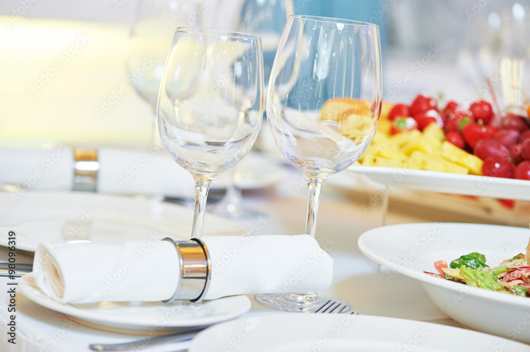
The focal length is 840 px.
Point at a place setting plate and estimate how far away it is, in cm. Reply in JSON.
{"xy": [140, 311], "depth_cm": 56.5}
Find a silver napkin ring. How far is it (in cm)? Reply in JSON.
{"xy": [192, 270], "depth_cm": 57.9}
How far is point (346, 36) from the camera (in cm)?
66.0
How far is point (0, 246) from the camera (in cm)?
68.9
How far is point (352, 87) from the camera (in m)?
0.660
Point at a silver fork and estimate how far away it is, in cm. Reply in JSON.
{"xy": [332, 307], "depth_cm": 63.8}
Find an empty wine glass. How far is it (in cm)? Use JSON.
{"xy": [321, 110], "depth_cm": 66.1}
